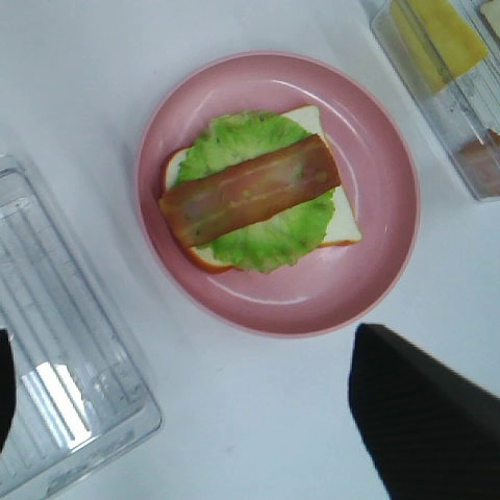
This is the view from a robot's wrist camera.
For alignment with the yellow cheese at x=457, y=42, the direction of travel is right.
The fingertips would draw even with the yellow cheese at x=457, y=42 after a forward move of 271 millimetres.
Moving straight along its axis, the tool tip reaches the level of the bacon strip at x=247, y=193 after 239 millimetres.
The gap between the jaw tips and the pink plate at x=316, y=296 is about 278 millimetres.
